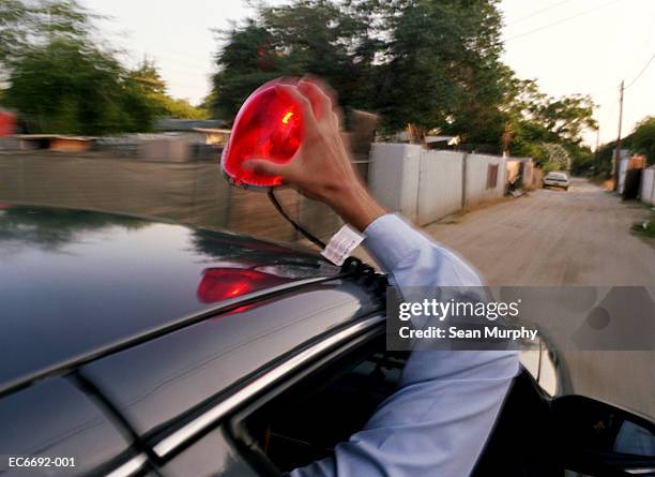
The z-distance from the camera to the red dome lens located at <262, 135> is 1.28 m.
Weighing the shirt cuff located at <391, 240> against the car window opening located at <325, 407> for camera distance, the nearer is the shirt cuff.
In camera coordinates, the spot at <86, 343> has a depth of 1.01 m.
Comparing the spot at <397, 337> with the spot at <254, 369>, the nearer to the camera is the spot at <254, 369>.
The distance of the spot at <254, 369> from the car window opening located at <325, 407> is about 0.53 m.
